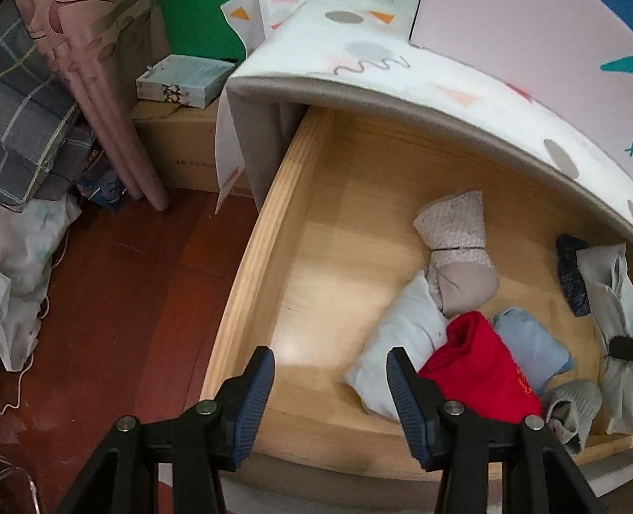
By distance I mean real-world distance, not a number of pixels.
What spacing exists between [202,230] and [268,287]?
1.587ft

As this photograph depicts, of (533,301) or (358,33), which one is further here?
(533,301)

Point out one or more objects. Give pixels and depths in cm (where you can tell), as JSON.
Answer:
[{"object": "white roll", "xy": [398, 341]}, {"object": "red roll", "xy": [481, 364], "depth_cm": 14.0}, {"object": "open wooden drawer", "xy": [287, 216], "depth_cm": 18.1}, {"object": "beige patterned roll", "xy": [458, 244], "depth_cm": 19.8}, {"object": "light blue roll", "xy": [527, 341], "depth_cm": 16.7}, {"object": "red-brown floor", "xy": [126, 304], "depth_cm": 52.5}]

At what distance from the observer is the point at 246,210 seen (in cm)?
61.5

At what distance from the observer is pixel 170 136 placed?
455mm

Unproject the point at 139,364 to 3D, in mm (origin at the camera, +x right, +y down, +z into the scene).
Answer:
(-375, 217, 479)

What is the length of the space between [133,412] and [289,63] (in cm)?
64.7

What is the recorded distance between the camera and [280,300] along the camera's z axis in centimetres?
21.9

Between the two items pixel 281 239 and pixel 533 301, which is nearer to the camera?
pixel 281 239

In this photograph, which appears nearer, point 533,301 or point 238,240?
point 533,301

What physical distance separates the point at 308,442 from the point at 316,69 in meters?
0.194

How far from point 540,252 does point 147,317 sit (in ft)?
2.246

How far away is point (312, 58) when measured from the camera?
134 millimetres

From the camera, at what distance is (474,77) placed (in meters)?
0.141

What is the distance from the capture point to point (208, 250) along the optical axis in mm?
577

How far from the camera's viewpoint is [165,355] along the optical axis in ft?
1.610

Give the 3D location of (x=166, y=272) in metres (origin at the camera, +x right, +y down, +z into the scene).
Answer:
(-0.326, 0.030, 0.556)

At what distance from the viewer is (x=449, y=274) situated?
19.3cm
